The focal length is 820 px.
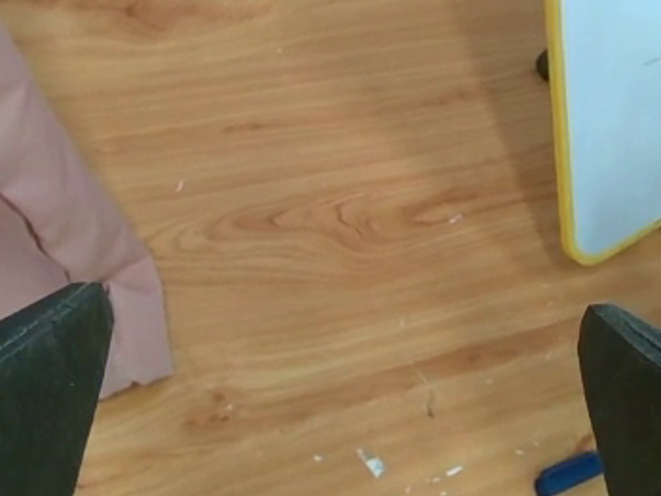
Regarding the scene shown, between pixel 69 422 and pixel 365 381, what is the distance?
31.4 cm

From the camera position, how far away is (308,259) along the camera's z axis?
1.536 ft

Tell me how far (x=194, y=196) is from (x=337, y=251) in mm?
88

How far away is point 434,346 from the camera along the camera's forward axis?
45.4 cm

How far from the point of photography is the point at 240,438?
41.3 cm

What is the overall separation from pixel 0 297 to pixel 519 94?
0.35 m

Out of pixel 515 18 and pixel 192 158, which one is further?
pixel 515 18

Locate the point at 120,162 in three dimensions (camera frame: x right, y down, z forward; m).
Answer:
(-0.122, -0.050, 0.479)

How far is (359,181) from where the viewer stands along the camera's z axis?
0.50m

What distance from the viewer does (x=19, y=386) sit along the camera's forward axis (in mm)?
112

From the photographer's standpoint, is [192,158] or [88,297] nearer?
[88,297]

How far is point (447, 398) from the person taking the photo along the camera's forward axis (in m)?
0.44

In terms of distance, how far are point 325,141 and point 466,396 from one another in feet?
0.58

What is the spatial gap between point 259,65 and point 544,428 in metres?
0.28

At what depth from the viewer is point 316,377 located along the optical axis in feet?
1.43

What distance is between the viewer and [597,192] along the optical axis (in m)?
0.45

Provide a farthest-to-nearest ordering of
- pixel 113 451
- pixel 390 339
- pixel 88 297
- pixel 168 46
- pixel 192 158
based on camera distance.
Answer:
1. pixel 168 46
2. pixel 192 158
3. pixel 390 339
4. pixel 113 451
5. pixel 88 297

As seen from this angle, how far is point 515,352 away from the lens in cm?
46.0

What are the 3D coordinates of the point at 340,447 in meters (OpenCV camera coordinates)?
(0.005, 0.100, 0.419)

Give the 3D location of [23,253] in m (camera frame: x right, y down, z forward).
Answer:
(-0.148, 0.002, 0.398)

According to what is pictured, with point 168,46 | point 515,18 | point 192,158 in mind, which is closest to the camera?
point 192,158

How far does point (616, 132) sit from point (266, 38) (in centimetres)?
23.6

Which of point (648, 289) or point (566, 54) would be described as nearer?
point (566, 54)
